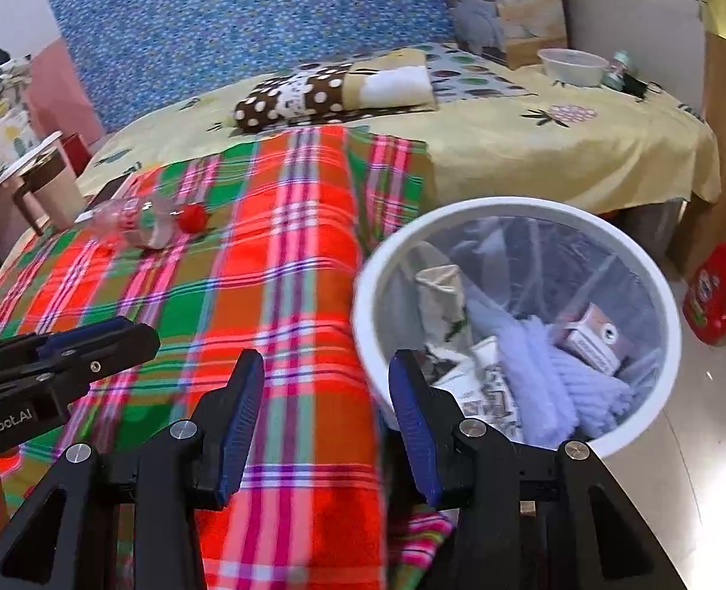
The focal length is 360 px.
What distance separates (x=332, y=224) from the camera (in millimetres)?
317

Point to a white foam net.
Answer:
(567, 368)

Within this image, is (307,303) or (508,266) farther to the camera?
(508,266)

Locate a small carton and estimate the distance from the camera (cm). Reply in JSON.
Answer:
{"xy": [596, 339], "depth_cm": 22.5}

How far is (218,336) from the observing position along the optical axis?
0.811 feet

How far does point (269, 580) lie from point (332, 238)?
0.254m

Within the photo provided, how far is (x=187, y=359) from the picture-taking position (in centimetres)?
23.3

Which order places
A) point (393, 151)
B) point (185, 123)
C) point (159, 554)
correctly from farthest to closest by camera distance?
point (185, 123)
point (393, 151)
point (159, 554)

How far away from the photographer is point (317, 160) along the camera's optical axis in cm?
41.8

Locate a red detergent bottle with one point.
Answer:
(720,285)

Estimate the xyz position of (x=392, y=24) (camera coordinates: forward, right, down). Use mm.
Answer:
(1157, 153, -1069)

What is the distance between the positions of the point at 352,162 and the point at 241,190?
0.178m

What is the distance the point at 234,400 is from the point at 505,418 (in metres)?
0.183

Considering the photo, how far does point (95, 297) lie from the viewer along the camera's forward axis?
305 mm

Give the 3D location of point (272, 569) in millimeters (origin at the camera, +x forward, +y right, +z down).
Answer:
(132, -37, 131)

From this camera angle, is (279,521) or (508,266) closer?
(279,521)

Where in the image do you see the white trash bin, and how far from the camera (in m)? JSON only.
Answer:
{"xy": [508, 205], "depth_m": 0.306}

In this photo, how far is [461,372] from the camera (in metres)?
0.275

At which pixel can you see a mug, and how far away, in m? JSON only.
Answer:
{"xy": [48, 186], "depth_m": 0.398}

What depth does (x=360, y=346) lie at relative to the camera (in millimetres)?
224

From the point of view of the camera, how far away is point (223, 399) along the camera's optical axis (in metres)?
0.089

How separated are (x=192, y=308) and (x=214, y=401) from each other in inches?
8.16
